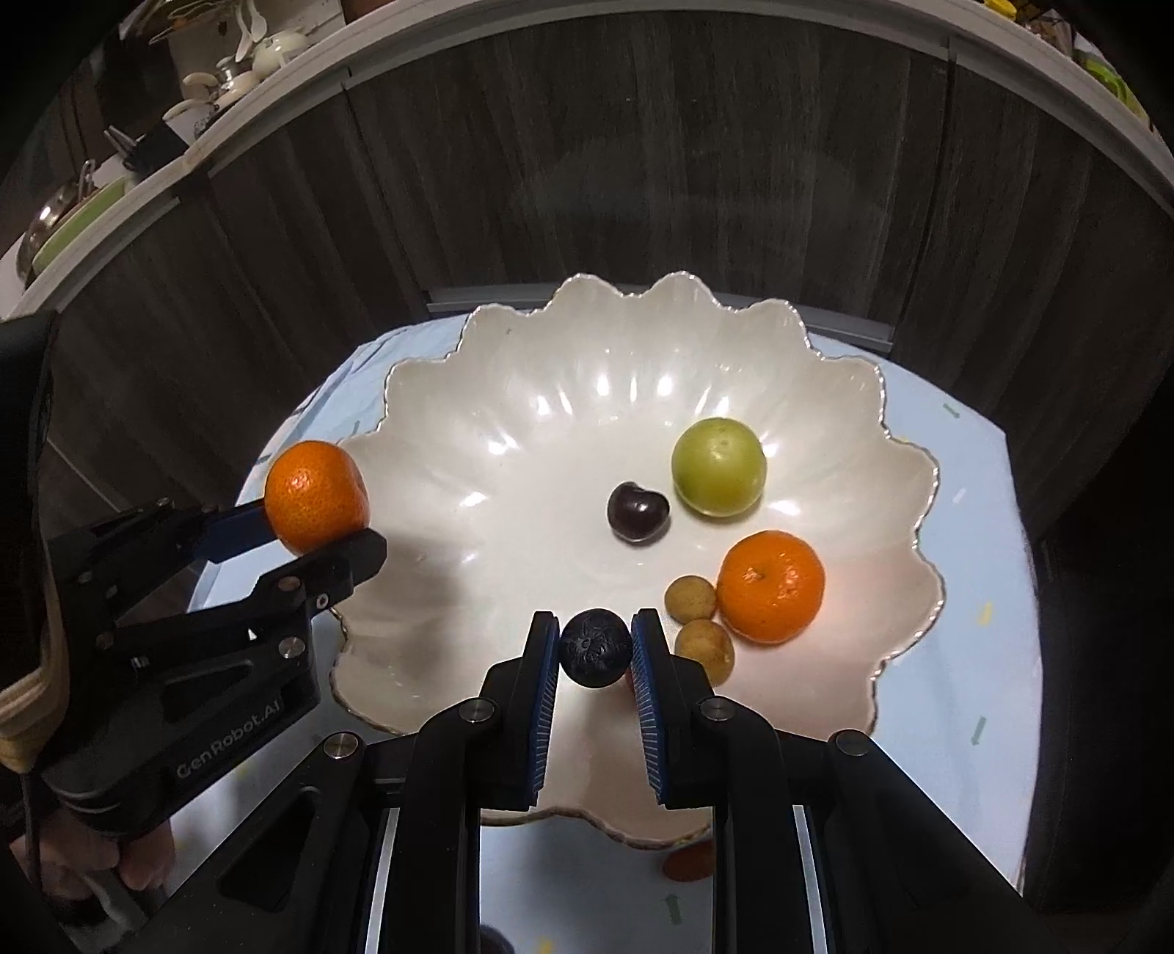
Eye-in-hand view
[request] To back away from the small mandarin at <772, 585>, should the gripper move toward the right or left side of the image?
[reply] left
[request] Sweeping your gaze down the frame from its upper edge, which would you notice first, the green fruit at <720, 467> or the red fruit at <690, 860>?
[reply] the green fruit
[request] After a 180-degree roll of the camera about its lens axis, is the large mandarin at <314, 495> pictured to the left or right of the small dark round fruit at <594, 646>?
[reply] right
[request] If this image were projected onto a thin screen and watched from in front of the screen, would the small mandarin at <772, 585> appear to the right or left of the large mandarin at <314, 495>?
[reply] right
[request] If the arm drove the camera straight at either of the small dark round fruit at <594, 646> or the dark cherry at <638, 511> at the same speed, which would leave less time to stop before impact?
[reply] the small dark round fruit
[request] If the image is revealed gradually from the bottom up, which of the green fruit at <720, 467> or the red fruit at <690, 860> appears last?
[reply] the green fruit
